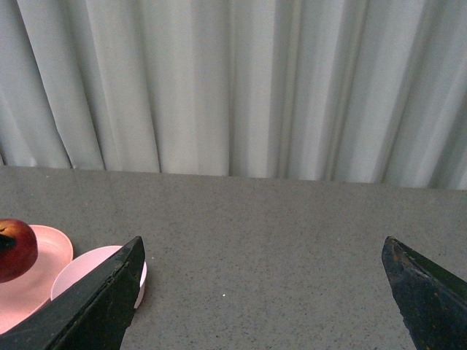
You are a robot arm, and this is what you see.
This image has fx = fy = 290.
> Please say if the apple is on the left or right of the tool.
From what I can see, left.
> Sideways adjustment for the small pale pink bowl near (x=86, y=262)?
Close to 8.9in to the left.
> What's the forward offset of the apple from the fingertips along the tool axis?
Close to 8.3in.
> Give the along-axis distance from the fingertip plane to the small pale pink bowl near (x=86, y=262).
About 9.0in, forward only.
